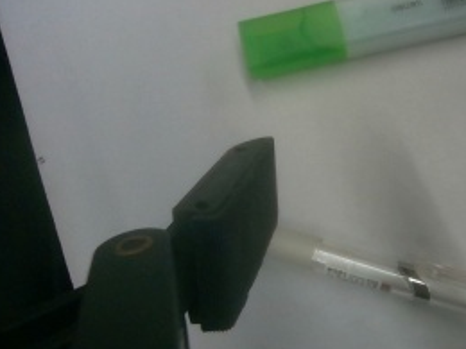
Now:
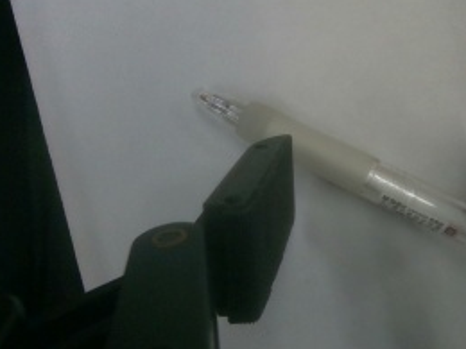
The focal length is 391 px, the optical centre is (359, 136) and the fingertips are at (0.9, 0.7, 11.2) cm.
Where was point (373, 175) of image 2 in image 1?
[318, 251]
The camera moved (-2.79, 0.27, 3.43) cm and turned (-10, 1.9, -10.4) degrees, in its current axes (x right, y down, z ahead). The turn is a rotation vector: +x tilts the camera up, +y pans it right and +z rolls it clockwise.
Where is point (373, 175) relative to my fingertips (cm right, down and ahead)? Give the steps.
Same point in image 1: (318, 251)
Lens distortion: small
Corrected for the turn = (318, 251) rotated by (10, -1.9, 10.4) degrees = (293, 170)
Parallax in x = 293 - 373 = -80 px
Pixels from centre = 293 - 359 = -66 px
Depth = (focal length · move right - pixels from centre · move ahead) / parallax = (391 · (-2.79) - (-66) · 3.43) / (-80) = (-1090.89 - (-226.38)) / (-80) = -864.51 / (-80) = 10.8 cm
Right of the camera = (x - centre x) · depth / focal length = (373 - 359) · 10.8 / 391 = 0.4 cm
Down from the camera = (y - centre y) · depth / focal length = (175 - 136) · 10.8 / 391 = 1.1 cm
Offset = (right, down, depth) - fingertips = (0.4, 1.1, 10.8) - (0.9, 0.7, 11.2) = (-0.5, 0.4, -0.4) cm
Between the fingers? yes
